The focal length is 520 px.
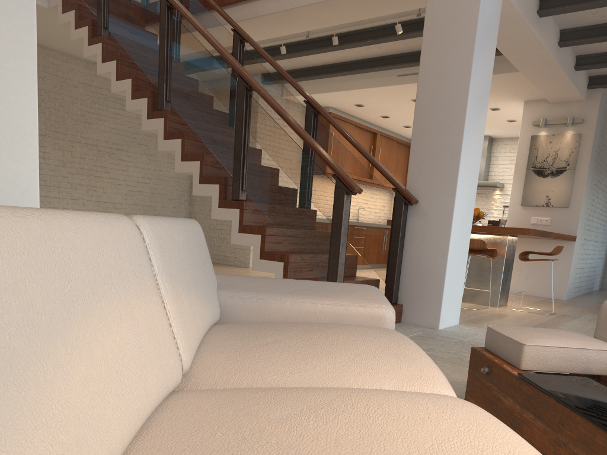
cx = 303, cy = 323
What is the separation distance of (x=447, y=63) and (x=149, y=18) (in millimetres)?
2698

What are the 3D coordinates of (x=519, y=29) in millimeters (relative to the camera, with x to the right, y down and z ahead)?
(2042, -2784, 4883)

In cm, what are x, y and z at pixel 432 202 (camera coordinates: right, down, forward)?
(106, -100, 423)

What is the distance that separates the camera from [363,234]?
459 centimetres

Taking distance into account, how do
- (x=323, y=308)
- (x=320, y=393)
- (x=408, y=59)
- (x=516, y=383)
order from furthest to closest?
(x=408, y=59) → (x=323, y=308) → (x=516, y=383) → (x=320, y=393)

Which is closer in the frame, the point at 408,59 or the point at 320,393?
the point at 320,393

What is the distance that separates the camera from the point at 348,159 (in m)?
4.60

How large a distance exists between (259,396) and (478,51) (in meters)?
3.95

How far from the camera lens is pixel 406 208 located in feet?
14.2

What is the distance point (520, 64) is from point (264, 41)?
3.13 m

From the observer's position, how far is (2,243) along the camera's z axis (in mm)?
550

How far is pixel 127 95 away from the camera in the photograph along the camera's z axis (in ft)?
16.1

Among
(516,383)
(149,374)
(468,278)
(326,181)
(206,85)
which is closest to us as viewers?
(149,374)

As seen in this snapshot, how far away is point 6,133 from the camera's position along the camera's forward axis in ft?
4.83

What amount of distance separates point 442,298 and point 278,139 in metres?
1.82

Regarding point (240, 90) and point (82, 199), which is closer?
point (240, 90)

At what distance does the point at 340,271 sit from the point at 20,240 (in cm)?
318

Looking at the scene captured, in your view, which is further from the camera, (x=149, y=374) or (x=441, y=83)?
(x=441, y=83)

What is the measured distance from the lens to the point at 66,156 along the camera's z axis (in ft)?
24.4

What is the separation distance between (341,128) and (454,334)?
2057 mm

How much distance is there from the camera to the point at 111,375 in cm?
75

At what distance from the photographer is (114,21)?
16.4 ft

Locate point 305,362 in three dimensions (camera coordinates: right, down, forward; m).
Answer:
(0.01, 0.10, 1.33)
